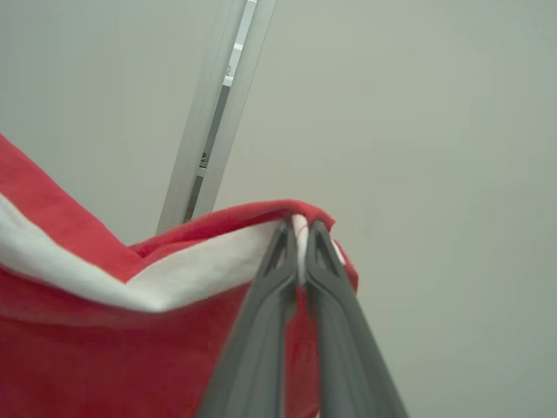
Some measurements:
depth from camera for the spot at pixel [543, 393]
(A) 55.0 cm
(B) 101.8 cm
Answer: (A) 55.0 cm
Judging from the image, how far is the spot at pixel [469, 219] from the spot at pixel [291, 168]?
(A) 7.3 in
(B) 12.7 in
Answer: (B) 12.7 in
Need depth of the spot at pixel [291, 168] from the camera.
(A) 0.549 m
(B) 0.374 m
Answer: (A) 0.549 m
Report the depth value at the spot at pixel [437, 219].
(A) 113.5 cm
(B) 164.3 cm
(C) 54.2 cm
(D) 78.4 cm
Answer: (C) 54.2 cm
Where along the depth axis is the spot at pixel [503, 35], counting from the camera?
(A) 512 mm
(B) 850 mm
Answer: (A) 512 mm
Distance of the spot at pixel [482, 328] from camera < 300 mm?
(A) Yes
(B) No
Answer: (B) No
